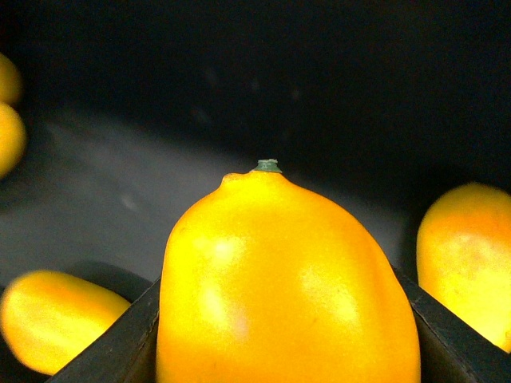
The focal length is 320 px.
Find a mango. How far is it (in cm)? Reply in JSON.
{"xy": [287, 279], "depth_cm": 6.3}
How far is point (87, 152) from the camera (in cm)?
28.5
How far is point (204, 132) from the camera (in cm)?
28.1
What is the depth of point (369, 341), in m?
0.061
